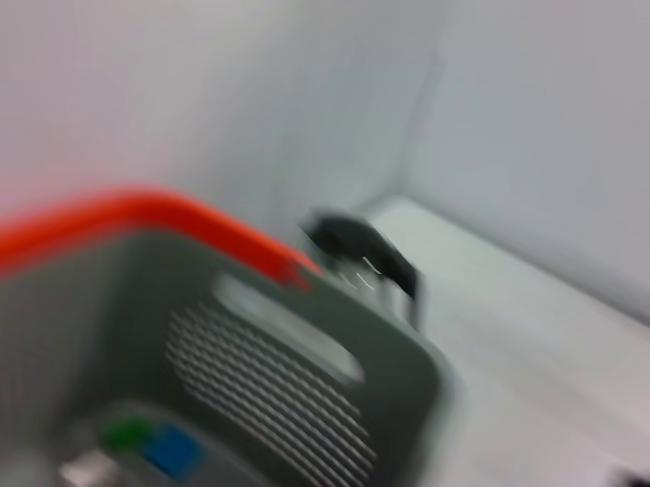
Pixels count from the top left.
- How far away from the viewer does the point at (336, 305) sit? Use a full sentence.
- From the lens, the point at (336, 305) is about 15.5 in away.
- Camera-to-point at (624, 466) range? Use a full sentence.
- The distance from the camera to the point at (624, 466) is 24.0 in.
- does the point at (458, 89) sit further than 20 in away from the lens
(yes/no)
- Yes
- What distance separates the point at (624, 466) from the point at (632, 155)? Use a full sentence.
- The point at (632, 155) lies at a distance from the point at (624, 466) of about 15.3 in.
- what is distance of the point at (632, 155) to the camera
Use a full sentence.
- Seen from the camera, the point at (632, 155) lies at a depth of 31.0 in.
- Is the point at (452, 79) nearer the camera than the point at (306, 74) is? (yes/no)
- No
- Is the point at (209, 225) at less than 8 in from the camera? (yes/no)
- No
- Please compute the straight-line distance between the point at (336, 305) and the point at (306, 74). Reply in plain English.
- Straight-line distance, the point at (336, 305) to the point at (306, 74): 11.0 in.
